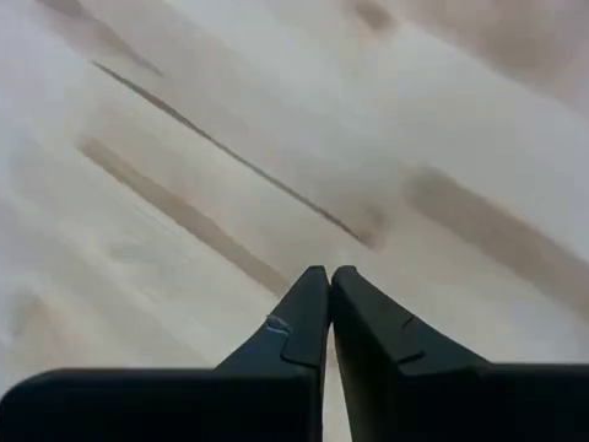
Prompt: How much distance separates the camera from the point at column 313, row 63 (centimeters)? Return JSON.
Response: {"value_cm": 18}

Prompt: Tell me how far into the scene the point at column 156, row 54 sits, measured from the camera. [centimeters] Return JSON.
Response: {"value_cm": 20}

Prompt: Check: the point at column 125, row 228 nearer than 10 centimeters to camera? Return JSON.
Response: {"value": false}

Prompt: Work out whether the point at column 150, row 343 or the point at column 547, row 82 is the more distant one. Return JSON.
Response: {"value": "point at column 150, row 343"}

